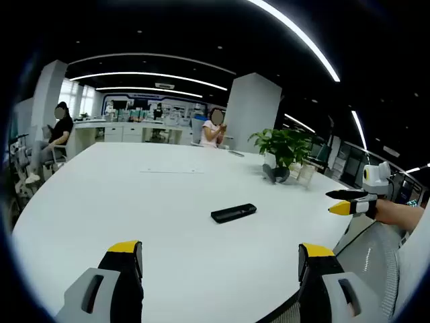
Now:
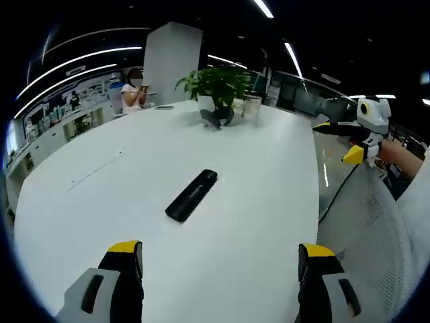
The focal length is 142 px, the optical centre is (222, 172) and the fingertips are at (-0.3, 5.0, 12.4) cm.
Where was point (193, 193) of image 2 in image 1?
[234, 212]
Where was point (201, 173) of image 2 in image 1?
[245, 205]
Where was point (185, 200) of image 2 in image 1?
[227, 213]
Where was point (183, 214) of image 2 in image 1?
[223, 220]
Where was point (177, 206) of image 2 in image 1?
[221, 214]
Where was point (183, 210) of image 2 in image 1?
[224, 218]
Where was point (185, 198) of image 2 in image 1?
[228, 213]
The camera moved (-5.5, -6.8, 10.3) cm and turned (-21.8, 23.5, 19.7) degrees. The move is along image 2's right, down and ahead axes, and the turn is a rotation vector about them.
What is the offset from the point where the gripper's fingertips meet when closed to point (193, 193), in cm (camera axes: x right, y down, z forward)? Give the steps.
Same point in image 1: (234, 212)
Lens distortion: small
Corrected for the turn = (234, 212) rotated by (21.8, -23.5, -19.7) degrees = (179, 162)
Parallax in y = 162 - 193 = -31 px
Pixels from centre = 162 - 172 = -10 px
Depth = (focal length * move down - pixels from centre * move ahead) / parallax = (142 * (-6.8) - (-10) * 10.3) / (-31) = (-965.6 - (-103)) / (-31) = -862.6 / (-31) = 27.8 cm
Right of the camera ~ -5.8 cm
Down from the camera ~ 4.2 cm
From the fingertips = (right, down, depth) - fingertips = (-5.8, 4.2, 27.8) - (-0.3, 5.0, 12.4) = (-5.5, -0.8, 15.4) cm
Between the fingers? no
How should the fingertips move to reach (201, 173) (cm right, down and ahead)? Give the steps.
Same point in image 1: (245, 205)
Lens distortion: small
Corrected for the turn = (245, 205) rotated by (21.8, -23.5, -19.7) degrees = (187, 151)
Parallax in y = 151 - 173 = -22 px
Pixels from centre = 151 - 172 = -21 px
Depth = (focal length * move down - pixels from centre * move ahead) / parallax = (142 * (-6.8) - (-21) * 10.3) / (-22) = (-965.6 - (-216.3)) / (-22) = -749.3 / (-22) = 34.1 cm
Right of the camera ~ -4.9 cm
Down from the camera ~ 0.3 cm
From the fingertips = (right, down, depth) - fingertips = (-4.9, 0.3, 34.1) - (-0.3, 5.0, 12.4) = (-4.6, -4.7, 21.7) cm
Between the fingers? no
